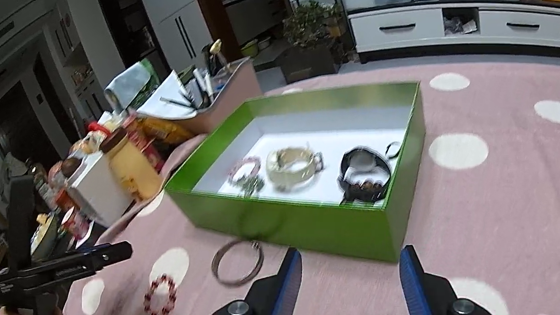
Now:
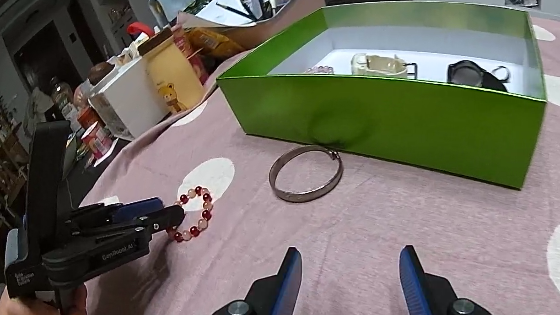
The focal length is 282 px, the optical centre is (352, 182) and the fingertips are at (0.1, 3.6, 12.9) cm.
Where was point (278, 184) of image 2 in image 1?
[219, 272]
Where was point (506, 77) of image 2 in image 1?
[397, 153]
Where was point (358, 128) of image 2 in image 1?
[272, 224]
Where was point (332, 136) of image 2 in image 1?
[254, 230]
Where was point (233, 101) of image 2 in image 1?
[179, 203]
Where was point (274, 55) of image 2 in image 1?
[210, 154]
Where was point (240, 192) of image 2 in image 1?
[194, 278]
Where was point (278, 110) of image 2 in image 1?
[214, 209]
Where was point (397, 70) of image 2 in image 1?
[307, 159]
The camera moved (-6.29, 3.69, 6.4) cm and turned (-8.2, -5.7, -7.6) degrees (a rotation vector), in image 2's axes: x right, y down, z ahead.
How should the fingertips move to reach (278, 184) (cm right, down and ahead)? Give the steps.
Same point in image 1: (219, 272)
Lens distortion: too large to triangulate
Depth by eye ≈ 22.8 cm
Right of the camera = (x − centre x) × depth ÷ focal length = (278 − 352) × 22.8 ÷ 282 = -6.0 cm
Down from the camera = (y − centre y) × depth ÷ focal length = (184 − 182) × 22.8 ÷ 282 = 0.2 cm
Offset = (right, down, depth) − fingertips = (-6.0, 0.2, 22.8) − (0.1, 3.6, 12.9) = (-6.1, -3.4, 9.9) cm
Between the fingers? no
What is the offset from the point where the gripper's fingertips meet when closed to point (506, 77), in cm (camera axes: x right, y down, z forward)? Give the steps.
Same point in image 1: (397, 153)
Lens distortion: too large to triangulate
Depth by eye ≈ 25.6 cm
Right of the camera ≈ 16.6 cm
Down from the camera ≈ -11.3 cm
Offset = (right, down, depth) − fingertips = (16.6, -11.3, 25.6) − (0.1, 3.6, 12.9) = (16.5, -14.9, 12.7) cm
Between the fingers? no
